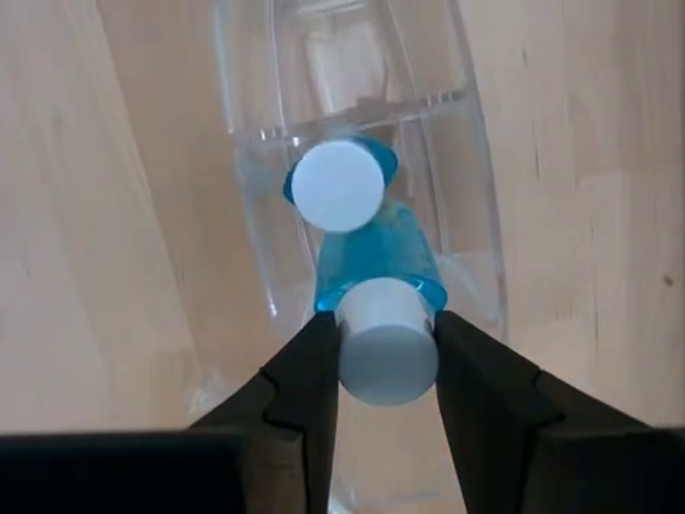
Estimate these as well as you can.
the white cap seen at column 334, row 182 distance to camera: 0.110 m.
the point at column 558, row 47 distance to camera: 0.190 m.
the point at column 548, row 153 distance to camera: 0.201 m.
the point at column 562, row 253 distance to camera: 0.212 m.
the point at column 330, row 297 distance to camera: 0.116 m.
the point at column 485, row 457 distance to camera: 0.075 m.
